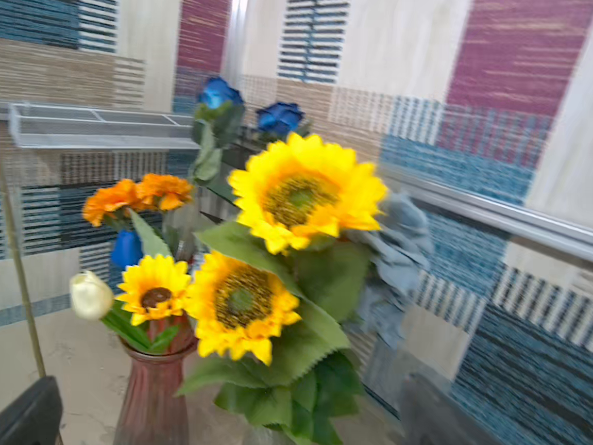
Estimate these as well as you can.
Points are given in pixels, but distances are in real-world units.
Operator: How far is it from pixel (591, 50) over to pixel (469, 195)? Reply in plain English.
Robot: The 3D distance between pixel (591, 50) and pixel (469, 195) comes to 20 cm.
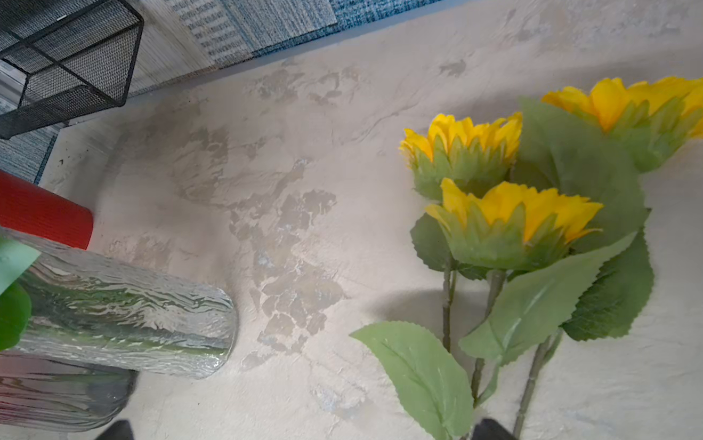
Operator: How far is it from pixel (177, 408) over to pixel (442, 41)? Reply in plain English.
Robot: The 3D distance between pixel (177, 408) and pixel (442, 41) comes to 42 cm.
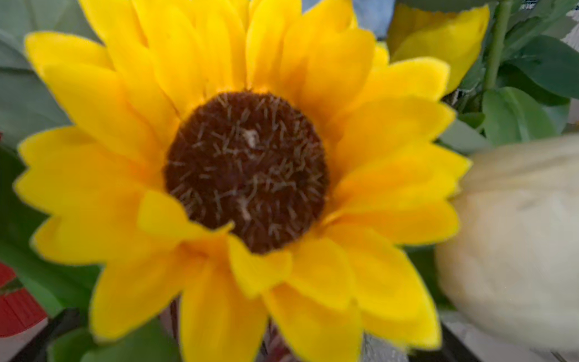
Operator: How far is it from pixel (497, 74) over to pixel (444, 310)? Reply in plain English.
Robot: The 3D distance between pixel (497, 74) and pixel (444, 310) comes to 14 cm.
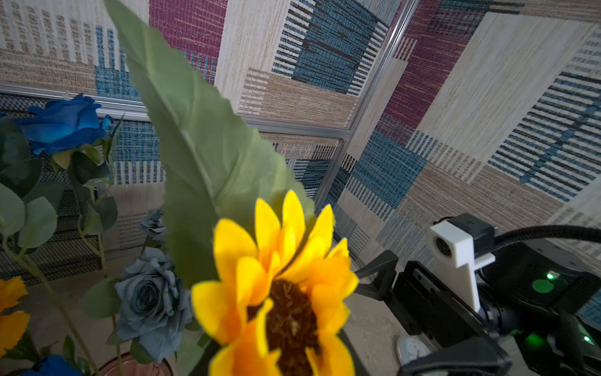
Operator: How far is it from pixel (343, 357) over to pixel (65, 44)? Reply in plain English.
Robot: The 3D distance between pixel (343, 357) and pixel (65, 44) comes to 53 cm.
